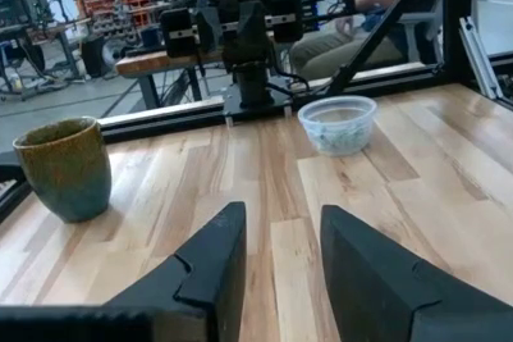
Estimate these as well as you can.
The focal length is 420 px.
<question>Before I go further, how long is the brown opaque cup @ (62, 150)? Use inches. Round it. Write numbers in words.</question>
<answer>Five inches.</answer>
